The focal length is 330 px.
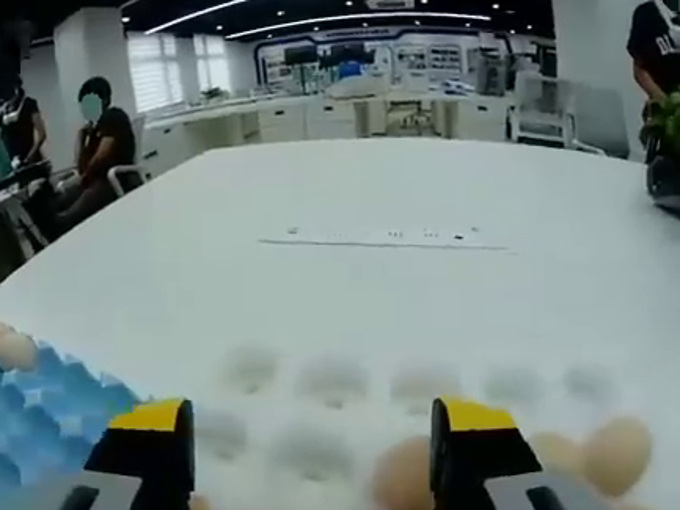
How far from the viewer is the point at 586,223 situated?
383 mm

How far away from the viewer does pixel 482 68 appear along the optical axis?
2.624 m

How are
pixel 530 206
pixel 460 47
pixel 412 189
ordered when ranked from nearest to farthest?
pixel 530 206 < pixel 412 189 < pixel 460 47

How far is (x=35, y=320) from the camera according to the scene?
0.876 ft

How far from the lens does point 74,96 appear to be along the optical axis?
9.174 ft

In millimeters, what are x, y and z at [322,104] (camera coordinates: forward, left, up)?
(2429, 120, 1188)

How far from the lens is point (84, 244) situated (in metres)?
0.450

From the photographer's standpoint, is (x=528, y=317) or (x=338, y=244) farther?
(x=338, y=244)

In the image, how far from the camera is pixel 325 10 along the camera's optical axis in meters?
5.198

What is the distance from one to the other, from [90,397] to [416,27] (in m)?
7.086

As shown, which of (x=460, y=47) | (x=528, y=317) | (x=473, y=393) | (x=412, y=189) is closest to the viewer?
(x=473, y=393)

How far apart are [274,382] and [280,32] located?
284.73 inches

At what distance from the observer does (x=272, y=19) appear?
534.5 cm

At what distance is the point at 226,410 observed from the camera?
0.162m

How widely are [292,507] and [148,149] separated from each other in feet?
11.527

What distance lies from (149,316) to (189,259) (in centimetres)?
10.6

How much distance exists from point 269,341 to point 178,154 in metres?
3.170

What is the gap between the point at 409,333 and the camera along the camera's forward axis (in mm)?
249

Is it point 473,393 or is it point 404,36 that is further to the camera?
point 404,36

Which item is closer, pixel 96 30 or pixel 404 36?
pixel 96 30

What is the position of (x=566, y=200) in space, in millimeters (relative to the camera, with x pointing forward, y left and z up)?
(459, -382, 89)

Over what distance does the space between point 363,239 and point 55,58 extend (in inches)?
197.21

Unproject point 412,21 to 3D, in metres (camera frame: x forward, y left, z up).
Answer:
(5.239, -1.524, 4.560)
